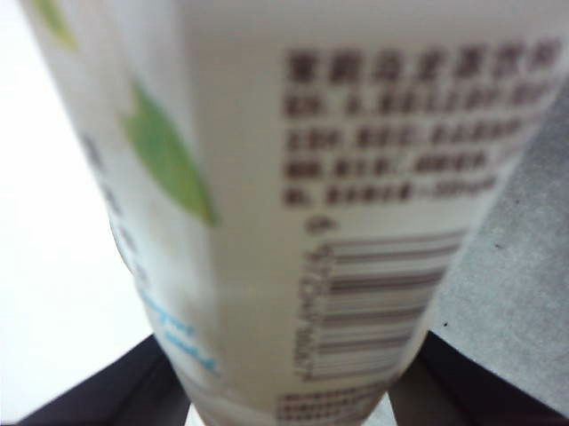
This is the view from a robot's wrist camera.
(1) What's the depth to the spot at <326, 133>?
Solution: about 0.041 m
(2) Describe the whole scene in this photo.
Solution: A blurry, mostly white container with brown printed text, a barcode and green leaf designs fills the middle of the view. Dark gripper parts show at the bottom on both sides of it. Behind it are a bright white area on the left and a grey surface on the right.
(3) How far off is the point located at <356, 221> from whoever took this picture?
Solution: about 0.046 m
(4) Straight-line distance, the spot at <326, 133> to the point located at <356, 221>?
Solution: about 0.011 m
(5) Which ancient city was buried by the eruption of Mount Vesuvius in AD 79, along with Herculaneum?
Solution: Pompeii
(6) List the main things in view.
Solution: A printed white container, dark gripper parts, a grey surface
